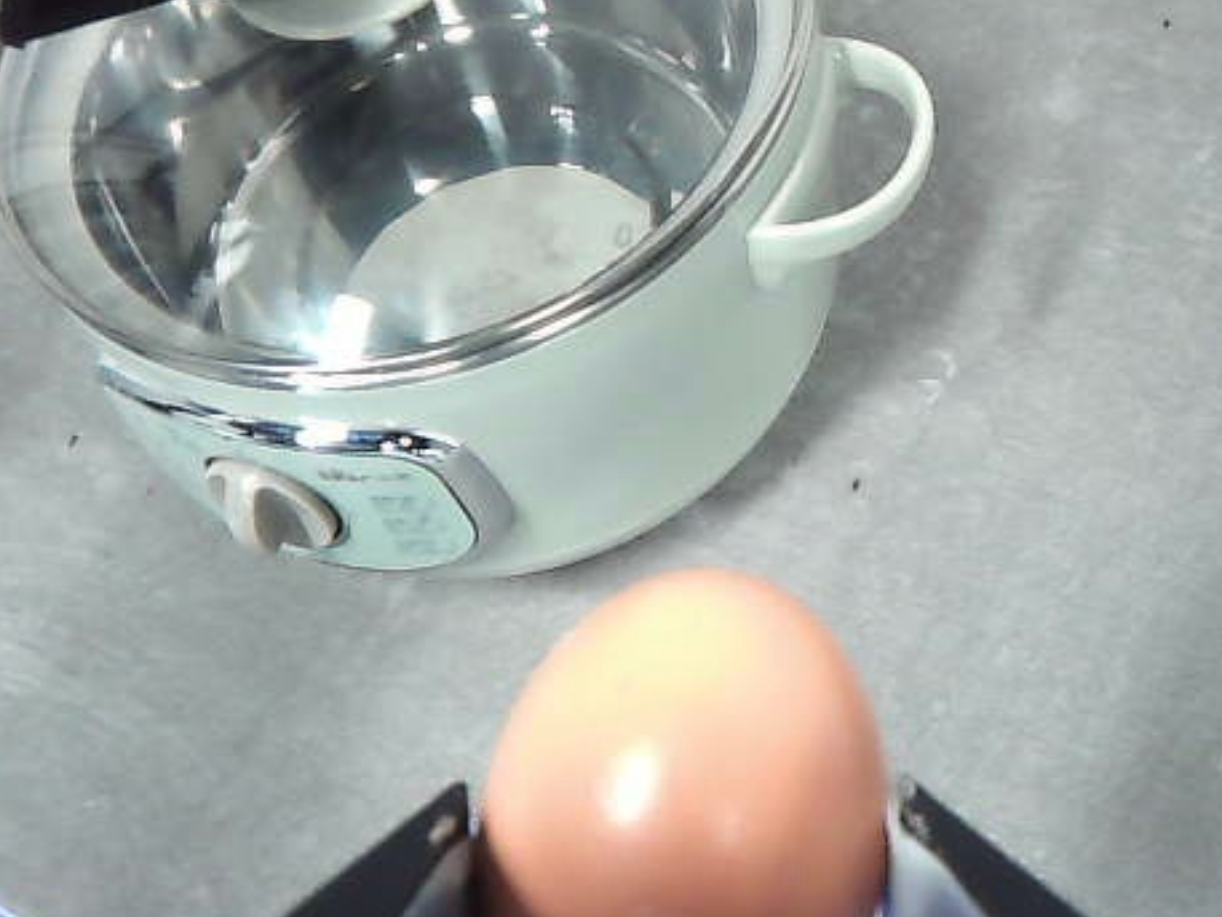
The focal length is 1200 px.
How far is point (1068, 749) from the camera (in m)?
0.376
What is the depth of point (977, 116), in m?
0.481
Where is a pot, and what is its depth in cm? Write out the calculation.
Position in the image: (611, 399)
Endpoints: (89, 331), (919, 185)
Size in the image = √((919 - 89)² + (331 - 185)²) = 843 px
Physical size ≈ 22.1 cm
Depth = focal length · physical size / size in the image = 1200 · 22.1 / 843 = 31.5 cm
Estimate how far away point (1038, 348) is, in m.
0.435
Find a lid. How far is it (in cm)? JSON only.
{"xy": [423, 185], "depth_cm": 47.7}
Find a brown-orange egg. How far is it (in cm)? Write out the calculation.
Position in the image: (685, 776)
Endpoints: (482, 834), (883, 846)
Size in the image = √((883 - 482)² + (846 - 834)²) = 401 px
Physical size ≈ 3.9 cm
Depth = focal length · physical size / size in the image = 1200 · 3.9 / 401 = 11.7 cm
